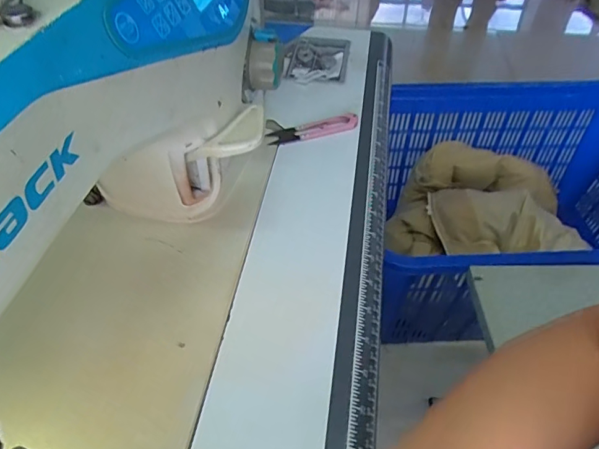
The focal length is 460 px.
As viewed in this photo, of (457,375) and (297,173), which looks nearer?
(297,173)

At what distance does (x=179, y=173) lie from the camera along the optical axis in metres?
0.349

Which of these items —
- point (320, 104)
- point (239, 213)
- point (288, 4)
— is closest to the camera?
point (239, 213)

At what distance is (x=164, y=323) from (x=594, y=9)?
2024 mm

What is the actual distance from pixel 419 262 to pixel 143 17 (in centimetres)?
64.2

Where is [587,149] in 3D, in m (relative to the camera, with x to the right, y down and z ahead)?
(0.734, -0.190, 1.169)

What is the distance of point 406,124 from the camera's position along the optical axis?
118.4cm

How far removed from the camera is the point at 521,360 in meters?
0.294

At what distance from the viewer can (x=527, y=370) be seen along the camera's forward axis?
0.285m

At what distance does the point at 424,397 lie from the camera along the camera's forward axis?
1.031 m

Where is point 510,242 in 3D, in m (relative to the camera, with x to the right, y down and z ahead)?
(0.472, 0.040, 1.028)

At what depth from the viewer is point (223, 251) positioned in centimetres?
38.9

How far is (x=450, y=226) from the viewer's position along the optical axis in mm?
1050

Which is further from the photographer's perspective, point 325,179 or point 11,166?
point 325,179

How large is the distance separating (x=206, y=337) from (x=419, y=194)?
38.89 inches

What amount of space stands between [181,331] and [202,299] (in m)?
0.030

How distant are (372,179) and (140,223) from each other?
22.3cm

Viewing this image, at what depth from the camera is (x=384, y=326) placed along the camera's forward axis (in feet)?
3.377

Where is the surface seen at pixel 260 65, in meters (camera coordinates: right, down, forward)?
(-0.032, -0.130, 0.375)

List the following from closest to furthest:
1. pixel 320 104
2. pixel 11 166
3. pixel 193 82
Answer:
pixel 11 166
pixel 193 82
pixel 320 104

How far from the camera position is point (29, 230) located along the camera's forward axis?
182 millimetres

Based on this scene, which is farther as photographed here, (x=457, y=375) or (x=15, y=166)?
(x=457, y=375)

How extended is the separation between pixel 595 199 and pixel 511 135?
297 millimetres
